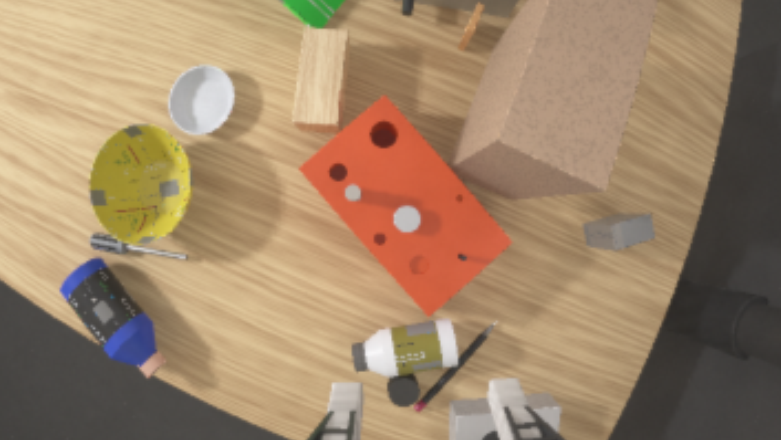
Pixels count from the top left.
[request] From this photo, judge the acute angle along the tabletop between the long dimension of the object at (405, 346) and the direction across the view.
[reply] Approx. 9 degrees.
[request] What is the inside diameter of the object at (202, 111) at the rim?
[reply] Approx. 7.3 centimeters.
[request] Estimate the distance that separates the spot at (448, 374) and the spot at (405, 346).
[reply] Approx. 7.7 centimeters.
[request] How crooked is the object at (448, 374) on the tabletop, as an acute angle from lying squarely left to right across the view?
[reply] Approx. 49 degrees.
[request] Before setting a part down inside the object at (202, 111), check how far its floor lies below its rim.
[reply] Approx. 1.8 centimeters.
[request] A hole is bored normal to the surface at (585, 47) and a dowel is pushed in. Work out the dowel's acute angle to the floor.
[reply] Approx. 90 degrees.
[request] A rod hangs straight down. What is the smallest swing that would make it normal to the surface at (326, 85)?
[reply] Approx. 0 degrees.
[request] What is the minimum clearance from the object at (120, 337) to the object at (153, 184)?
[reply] Approx. 4.8 centimeters.
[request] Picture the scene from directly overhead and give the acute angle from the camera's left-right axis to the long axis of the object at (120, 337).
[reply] Approx. 47 degrees.
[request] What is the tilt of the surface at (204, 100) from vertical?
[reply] Approx. 90 degrees.
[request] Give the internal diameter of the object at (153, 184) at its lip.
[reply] Approx. 12.0 centimeters.
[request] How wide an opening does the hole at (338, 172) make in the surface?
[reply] Approx. 1.7 centimeters.
